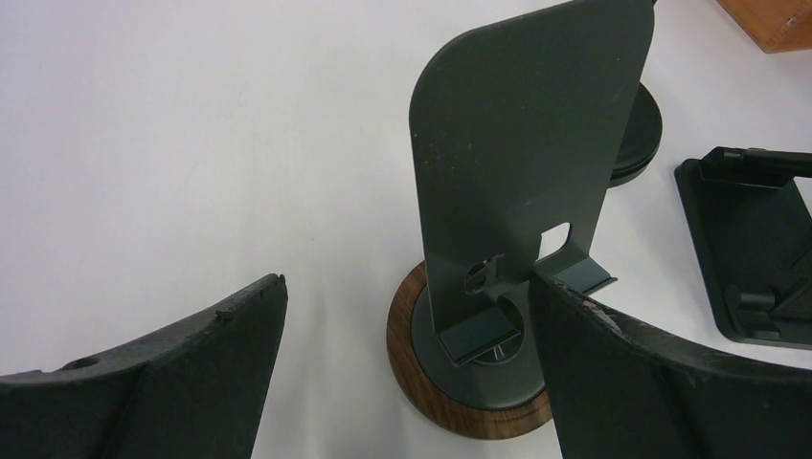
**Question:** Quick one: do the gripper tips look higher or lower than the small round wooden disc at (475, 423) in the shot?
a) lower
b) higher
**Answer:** b

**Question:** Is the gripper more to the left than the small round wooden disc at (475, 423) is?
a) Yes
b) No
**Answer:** a

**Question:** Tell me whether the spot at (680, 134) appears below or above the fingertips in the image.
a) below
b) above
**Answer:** b

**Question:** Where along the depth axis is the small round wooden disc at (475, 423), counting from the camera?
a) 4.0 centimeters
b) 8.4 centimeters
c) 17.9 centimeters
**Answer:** c

